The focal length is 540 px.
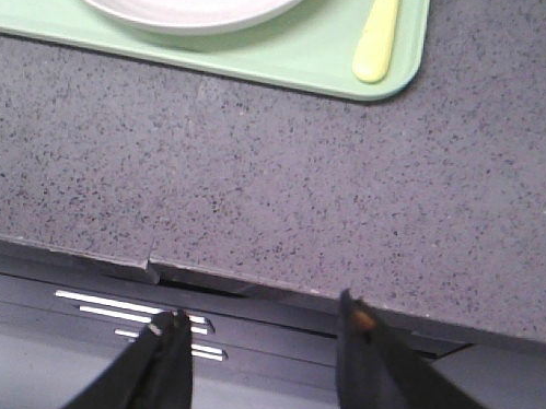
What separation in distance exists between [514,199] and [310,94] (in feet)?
0.448

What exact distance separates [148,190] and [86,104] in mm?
75

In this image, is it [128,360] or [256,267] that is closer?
[128,360]

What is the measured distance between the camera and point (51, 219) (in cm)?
31.2

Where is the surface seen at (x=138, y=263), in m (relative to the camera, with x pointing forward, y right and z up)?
(0.303, -0.076, -0.033)

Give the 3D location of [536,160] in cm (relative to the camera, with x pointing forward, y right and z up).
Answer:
(33.0, 15.7, 2.6)

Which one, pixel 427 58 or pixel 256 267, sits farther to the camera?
pixel 427 58

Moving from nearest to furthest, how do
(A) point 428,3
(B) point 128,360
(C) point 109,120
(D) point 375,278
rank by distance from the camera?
1. (B) point 128,360
2. (D) point 375,278
3. (C) point 109,120
4. (A) point 428,3

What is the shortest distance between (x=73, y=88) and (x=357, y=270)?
0.213m

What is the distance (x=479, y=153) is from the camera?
33.1 centimetres

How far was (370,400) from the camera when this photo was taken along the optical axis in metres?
0.091

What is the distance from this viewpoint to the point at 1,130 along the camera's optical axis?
0.333 meters

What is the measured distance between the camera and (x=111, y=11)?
0.330 metres

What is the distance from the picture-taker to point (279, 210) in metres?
0.316

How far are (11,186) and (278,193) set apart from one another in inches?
6.31

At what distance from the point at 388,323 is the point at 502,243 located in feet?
0.255

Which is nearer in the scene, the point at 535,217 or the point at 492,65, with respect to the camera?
the point at 535,217

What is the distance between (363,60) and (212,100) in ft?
0.327

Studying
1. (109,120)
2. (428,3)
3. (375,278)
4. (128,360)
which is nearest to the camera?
(128,360)

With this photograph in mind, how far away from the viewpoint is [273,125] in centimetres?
33.7

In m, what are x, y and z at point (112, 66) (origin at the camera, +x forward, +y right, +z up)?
(0.353, -0.106, 0.092)

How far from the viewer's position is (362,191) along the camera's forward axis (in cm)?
32.1

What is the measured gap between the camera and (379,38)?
35.4cm
